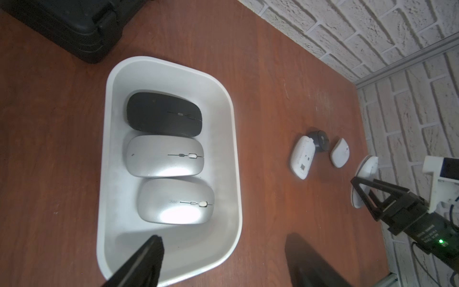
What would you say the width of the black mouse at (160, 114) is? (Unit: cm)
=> roughly 5.7 cm
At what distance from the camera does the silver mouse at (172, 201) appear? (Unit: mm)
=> About 219 mm.
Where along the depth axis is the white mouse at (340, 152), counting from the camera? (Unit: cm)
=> 49.7 cm from the camera.
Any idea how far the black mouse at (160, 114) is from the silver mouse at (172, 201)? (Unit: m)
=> Approximately 0.117 m.
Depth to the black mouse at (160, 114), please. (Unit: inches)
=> It's about 9.2 in away.
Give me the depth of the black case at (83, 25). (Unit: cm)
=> About 17.3 cm.
